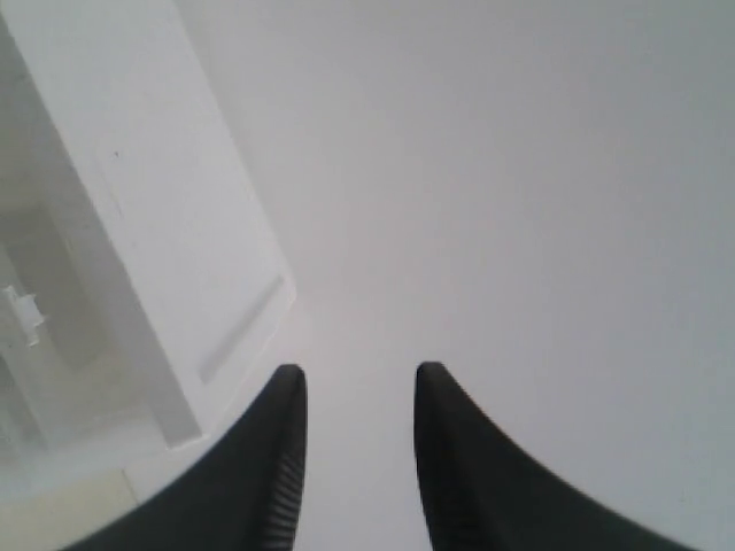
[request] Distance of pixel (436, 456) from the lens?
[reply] From the viewpoint of this photo, pixel (436, 456) is 0.095 meters away.
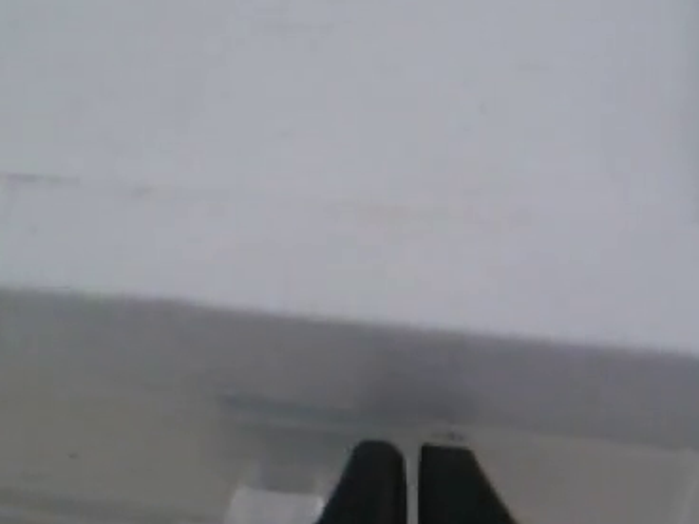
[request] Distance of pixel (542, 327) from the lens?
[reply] From the viewpoint of this photo, pixel (542, 327) is 0.102 meters away.
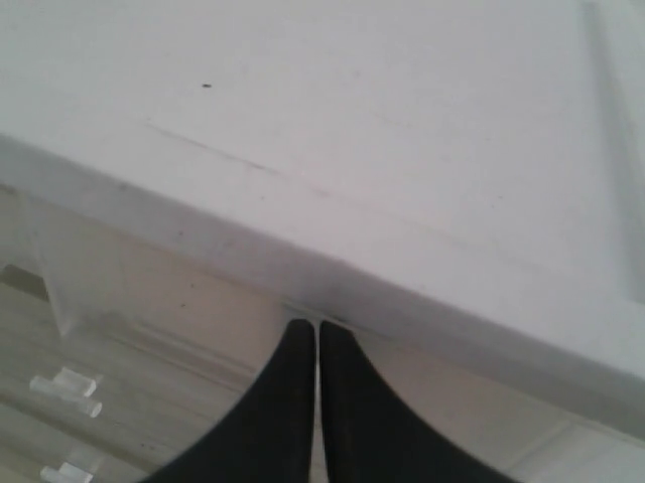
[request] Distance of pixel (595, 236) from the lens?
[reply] From the viewpoint of this photo, pixel (595, 236) is 0.129 meters away.
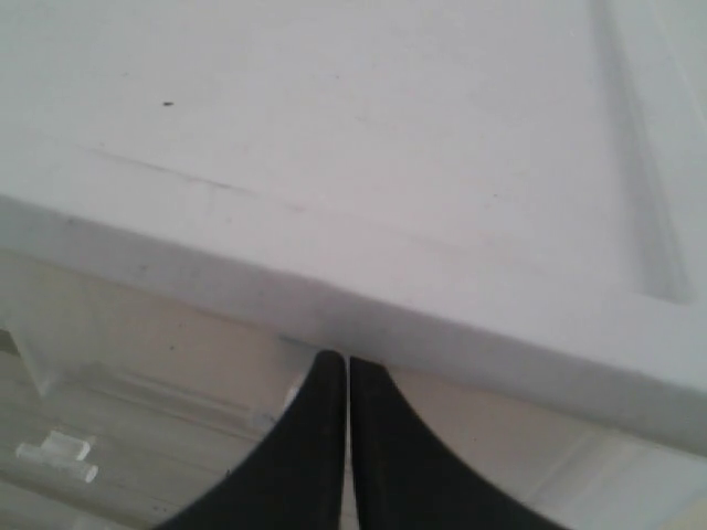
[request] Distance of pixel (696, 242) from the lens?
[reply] From the viewpoint of this photo, pixel (696, 242) is 0.122 meters away.
